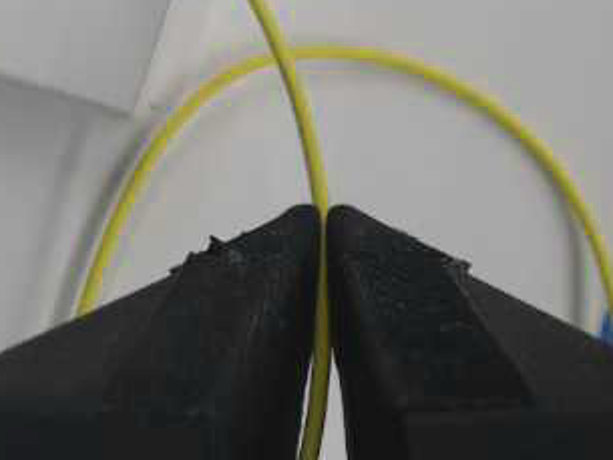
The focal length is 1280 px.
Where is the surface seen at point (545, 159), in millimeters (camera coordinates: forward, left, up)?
(223, -42, 12)

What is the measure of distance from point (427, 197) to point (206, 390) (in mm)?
142

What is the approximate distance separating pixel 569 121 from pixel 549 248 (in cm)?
2.3

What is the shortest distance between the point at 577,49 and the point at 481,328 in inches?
5.28

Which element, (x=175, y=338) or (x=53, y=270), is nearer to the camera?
(x=175, y=338)

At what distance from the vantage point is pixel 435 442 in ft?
0.247

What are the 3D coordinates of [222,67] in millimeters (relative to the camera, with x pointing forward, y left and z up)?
(218, 14, 28)

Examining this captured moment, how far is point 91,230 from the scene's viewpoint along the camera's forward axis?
215 mm

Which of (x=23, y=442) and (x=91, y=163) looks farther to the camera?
(x=91, y=163)

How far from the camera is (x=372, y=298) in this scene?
4.53 inches

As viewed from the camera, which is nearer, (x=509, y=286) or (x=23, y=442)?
(x=23, y=442)

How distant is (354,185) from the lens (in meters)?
0.221

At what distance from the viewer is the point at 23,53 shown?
194 mm

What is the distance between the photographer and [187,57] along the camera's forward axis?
0.216 metres

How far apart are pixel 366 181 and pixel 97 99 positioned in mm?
51

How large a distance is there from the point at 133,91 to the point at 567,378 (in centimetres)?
12.1

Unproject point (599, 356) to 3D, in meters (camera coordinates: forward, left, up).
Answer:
(0.094, -0.021, -0.009)

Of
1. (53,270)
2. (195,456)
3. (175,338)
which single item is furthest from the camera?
(53,270)

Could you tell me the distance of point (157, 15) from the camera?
0.197 meters

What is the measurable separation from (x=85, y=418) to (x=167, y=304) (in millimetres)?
32

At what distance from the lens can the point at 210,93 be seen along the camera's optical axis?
213 mm

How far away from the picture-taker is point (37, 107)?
0.213 m

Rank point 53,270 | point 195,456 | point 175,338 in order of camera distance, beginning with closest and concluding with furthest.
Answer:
point 195,456
point 175,338
point 53,270
